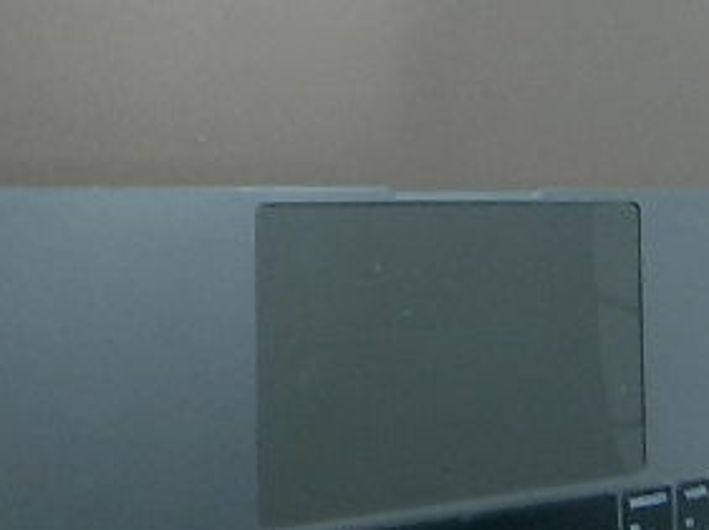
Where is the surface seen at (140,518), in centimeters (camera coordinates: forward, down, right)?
(29.5, 6.2, -5.3)

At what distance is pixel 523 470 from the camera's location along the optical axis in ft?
1.17

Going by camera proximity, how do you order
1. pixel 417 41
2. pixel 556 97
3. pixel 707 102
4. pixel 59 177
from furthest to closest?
pixel 707 102, pixel 556 97, pixel 417 41, pixel 59 177

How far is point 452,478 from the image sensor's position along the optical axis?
344 millimetres

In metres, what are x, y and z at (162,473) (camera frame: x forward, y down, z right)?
(0.297, 0.052, -0.048)

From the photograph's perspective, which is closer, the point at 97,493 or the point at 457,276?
the point at 97,493

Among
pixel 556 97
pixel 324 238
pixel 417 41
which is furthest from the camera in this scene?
pixel 556 97

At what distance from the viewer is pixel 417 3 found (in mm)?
342

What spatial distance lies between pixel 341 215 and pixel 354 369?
42 mm

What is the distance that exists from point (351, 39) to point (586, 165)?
9.4 cm

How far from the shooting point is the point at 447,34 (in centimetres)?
34.8

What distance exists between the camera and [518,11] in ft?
1.19

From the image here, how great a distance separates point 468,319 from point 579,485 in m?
0.07

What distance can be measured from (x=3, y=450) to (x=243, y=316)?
0.07 m

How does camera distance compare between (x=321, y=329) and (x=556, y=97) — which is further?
(x=556, y=97)

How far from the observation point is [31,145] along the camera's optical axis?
0.28 metres

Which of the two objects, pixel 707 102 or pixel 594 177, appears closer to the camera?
pixel 594 177

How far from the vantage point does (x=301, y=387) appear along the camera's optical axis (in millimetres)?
317

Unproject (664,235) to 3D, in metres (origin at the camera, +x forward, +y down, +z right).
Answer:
(0.385, -0.010, 0.100)

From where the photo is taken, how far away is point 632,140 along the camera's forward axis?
0.39 m

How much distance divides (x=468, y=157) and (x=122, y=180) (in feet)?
0.36

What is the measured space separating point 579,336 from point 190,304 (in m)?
0.13

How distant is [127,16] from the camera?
0.968ft
